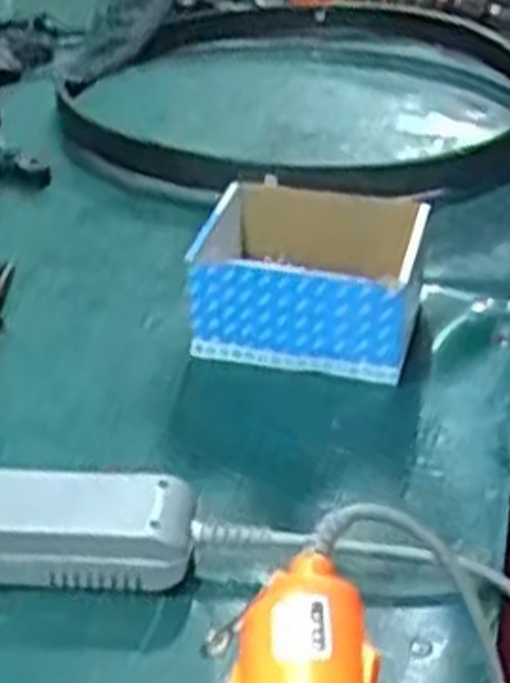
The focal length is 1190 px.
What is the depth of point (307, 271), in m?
0.713
